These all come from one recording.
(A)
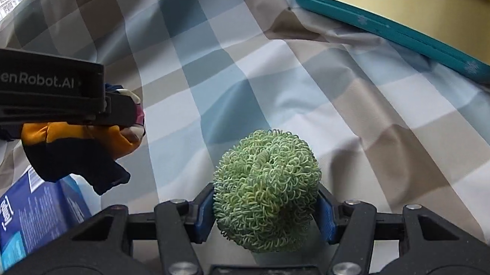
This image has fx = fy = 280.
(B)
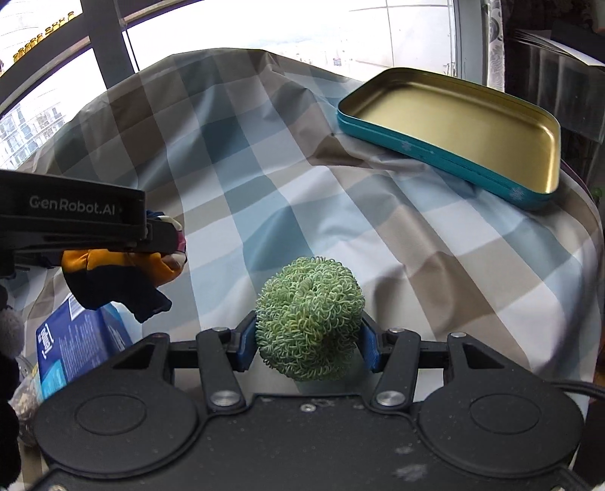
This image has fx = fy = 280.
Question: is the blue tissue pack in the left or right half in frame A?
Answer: left

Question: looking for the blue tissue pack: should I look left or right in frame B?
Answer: left

